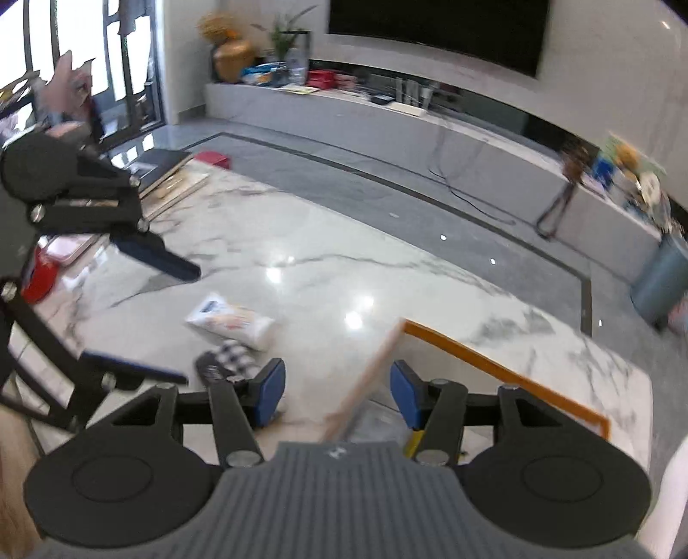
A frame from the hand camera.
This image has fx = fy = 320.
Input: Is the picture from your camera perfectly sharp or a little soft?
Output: A little soft and blurry
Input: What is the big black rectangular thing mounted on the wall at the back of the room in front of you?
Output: It is a flat-screen television.
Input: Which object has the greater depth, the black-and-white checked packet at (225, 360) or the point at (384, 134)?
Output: The point at (384, 134)
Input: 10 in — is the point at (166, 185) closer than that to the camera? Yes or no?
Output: No
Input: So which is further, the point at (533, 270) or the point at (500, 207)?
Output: The point at (500, 207)
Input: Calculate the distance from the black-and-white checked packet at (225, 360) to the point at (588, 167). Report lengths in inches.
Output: 70.4 in
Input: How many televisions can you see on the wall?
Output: One
